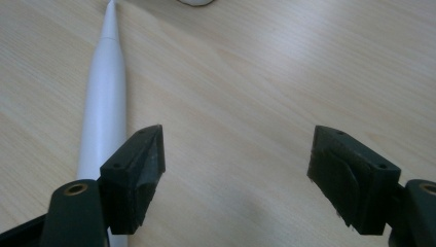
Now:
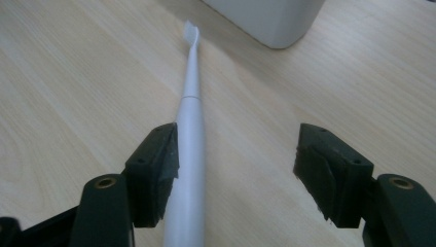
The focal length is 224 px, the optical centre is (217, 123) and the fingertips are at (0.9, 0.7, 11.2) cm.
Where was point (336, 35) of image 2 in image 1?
out of view
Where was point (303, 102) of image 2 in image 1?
[227, 45]
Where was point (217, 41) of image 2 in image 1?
[139, 2]
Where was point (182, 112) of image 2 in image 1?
[98, 54]
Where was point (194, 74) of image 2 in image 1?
[111, 20]
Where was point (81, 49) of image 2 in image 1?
out of view
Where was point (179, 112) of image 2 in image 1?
[94, 54]
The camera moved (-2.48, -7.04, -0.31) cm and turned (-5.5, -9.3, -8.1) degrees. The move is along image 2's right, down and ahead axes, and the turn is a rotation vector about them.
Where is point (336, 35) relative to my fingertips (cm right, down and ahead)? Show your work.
Match in image 1: out of view, so can't triangulate
Depth by eye ≈ 23.7 cm
Right of the camera = (x − centre x) × depth / focal length = (336 − 217) × 23.7 / 224 = 12.6 cm
Down from the camera = (y − centre y) × depth / focal length = (35 − 123) × 23.7 / 224 = -9.3 cm
From the fingertips = (right, down, depth) − fingertips = (12.6, -9.3, 23.7) − (0.9, 0.7, 11.2) = (11.7, -10.0, 12.5) cm
Between the fingers? no
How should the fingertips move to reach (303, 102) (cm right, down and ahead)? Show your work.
Match in image 1: (227, 45)
Lens distortion: small
Corrected for the turn = (227, 45) rotated by (5.5, 9.3, 8.1) degrees = (278, 23)
Parallax in y = 23 − 102 = -79 px
Pixels from centre = 23 − 123 = -100 px
Depth = (focal length × move down − pixels from centre × move ahead) / parallax = (224 × (-7.04) − (-100) × (-0.31)) / (-79) = (-1576.96 − 31) / (-79) = -1607.96 / (-79) = 20.4 cm
Right of the camera = (x − centre x) × depth / focal length = (303 − 217) × 20.4 / 224 = 7.8 cm
Down from the camera = (y − centre y) × depth / focal length = (102 − 123) × 20.4 / 224 = -1.9 cm
From the fingertips = (right, down, depth) − fingertips = (7.8, -1.9, 20.4) − (0.9, 0.7, 11.2) = (6.9, -2.6, 9.2) cm
Between the fingers? no
